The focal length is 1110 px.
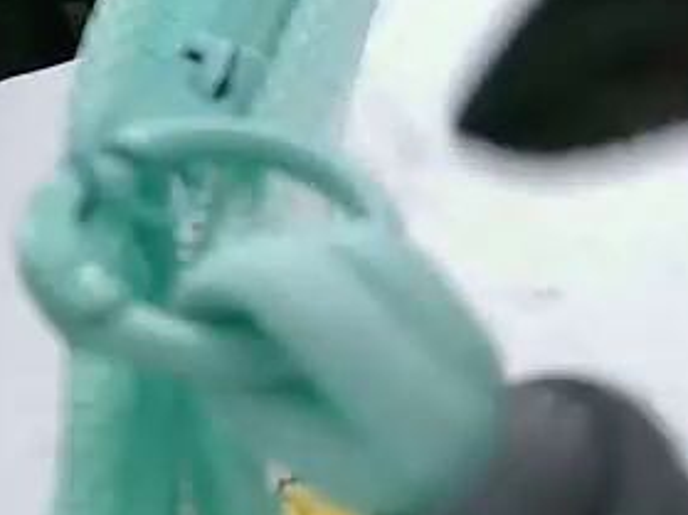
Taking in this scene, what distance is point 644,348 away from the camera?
0.365 meters

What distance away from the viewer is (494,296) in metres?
0.389

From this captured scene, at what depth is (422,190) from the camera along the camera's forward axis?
0.441m

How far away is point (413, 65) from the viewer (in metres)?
0.518

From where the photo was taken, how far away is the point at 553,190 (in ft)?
1.431

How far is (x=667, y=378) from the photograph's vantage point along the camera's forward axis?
0.354 meters

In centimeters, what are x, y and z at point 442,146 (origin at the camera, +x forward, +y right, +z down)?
(46.5, 4.1, -4.6)

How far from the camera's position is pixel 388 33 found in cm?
54.6

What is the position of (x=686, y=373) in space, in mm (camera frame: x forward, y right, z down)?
(355, 107, 37)

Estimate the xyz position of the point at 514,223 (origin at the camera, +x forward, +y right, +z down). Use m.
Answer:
(0.421, 0.063, -0.013)

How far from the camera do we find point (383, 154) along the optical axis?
0.463 meters

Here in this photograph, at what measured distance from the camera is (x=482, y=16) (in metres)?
0.551
